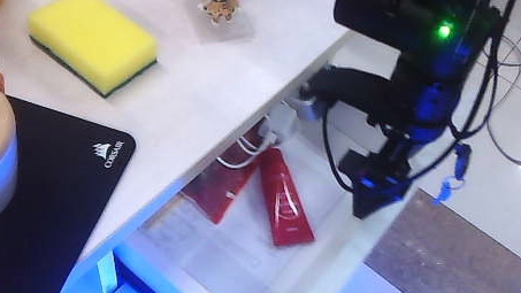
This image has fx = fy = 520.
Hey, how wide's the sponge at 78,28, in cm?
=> 7.2 cm
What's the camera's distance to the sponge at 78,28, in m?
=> 0.477 m
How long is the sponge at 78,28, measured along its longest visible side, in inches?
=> 4.1 in
